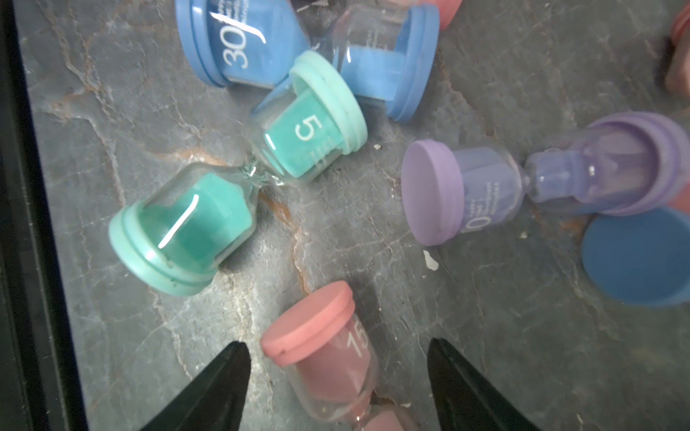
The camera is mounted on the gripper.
Q1. Tell me the distance from the viewpoint to the spot at pixel (541, 300). In centimetres, please.
A1. 13.1 cm

Q2. Not the pixel distance, the real one: how far is the spot at pixel (408, 156) from the spot at pixel (454, 109) (centimetres)?
A2. 4.8 cm

Q3. For this image, determine the depth of the spot at pixel (168, 242). In centimetres, please.
A3. 9.1 cm

Q4. dist the spot at pixel (292, 202) to the spot at pixel (541, 300) (centimetres)?
A4. 14.4 cm

Q5. How far does the spot at pixel (258, 403) lie from the point of view of this shot (centimetres)?
A5. 12.4 cm

Q6. Along the viewing direction, how far away is the spot at pixel (292, 202) (centimetres)?
A6. 12.9 cm

